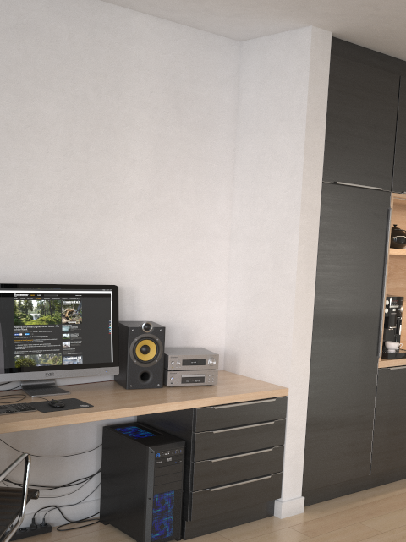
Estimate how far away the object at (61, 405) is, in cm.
344.6
